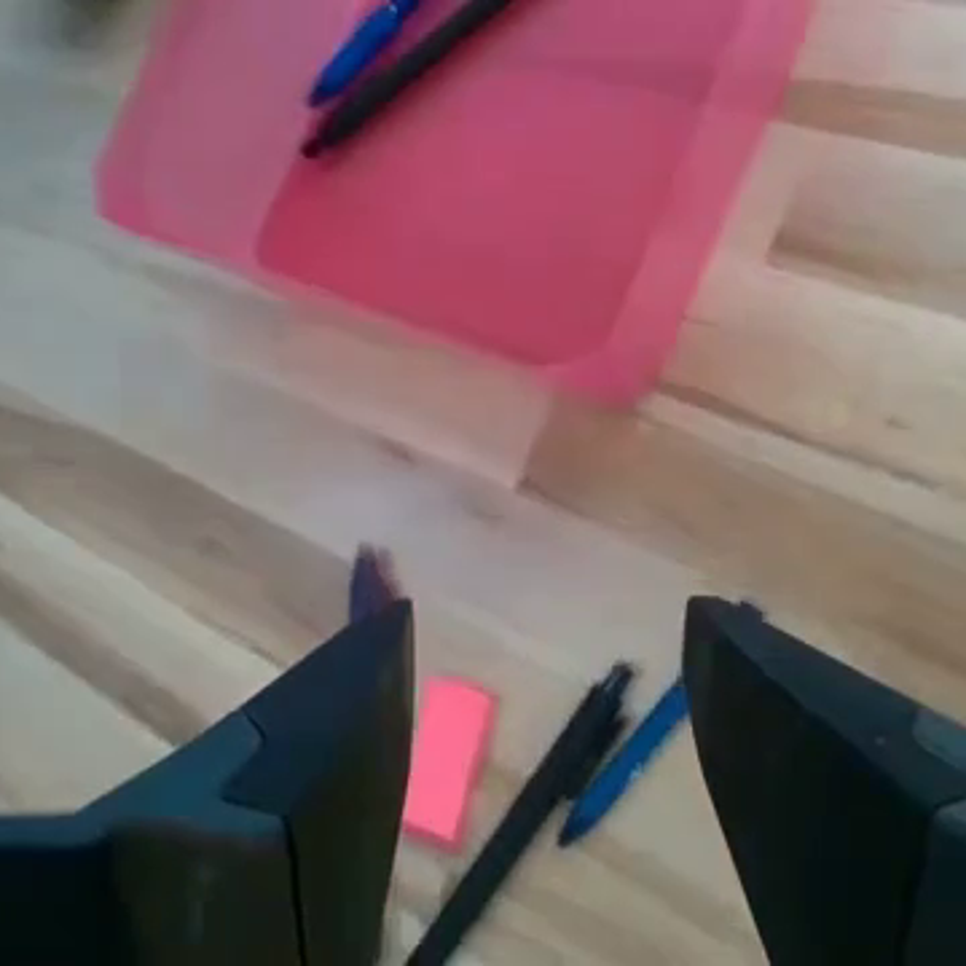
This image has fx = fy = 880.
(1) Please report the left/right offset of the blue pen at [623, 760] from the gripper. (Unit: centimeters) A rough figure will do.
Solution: Roughly 3 centimeters to the right for the blue pen at [623, 760].
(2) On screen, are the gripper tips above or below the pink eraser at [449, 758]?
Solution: In the photo, the gripper tips are above the pink eraser at [449, 758].
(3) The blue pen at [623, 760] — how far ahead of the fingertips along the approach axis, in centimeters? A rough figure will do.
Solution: About 11 centimeters along the axis.
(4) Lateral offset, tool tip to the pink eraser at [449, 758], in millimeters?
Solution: Something like 19 millimeters to the left.
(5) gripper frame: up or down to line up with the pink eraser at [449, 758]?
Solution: For pointing at the pink eraser at [449, 758], the required vertical shift in the end effector's frame is down.
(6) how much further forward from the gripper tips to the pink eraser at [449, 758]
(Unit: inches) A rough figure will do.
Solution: Approx. 5 inches.
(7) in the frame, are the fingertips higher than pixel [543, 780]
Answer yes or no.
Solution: Yes.
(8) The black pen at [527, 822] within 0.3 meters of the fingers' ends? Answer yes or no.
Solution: Yes
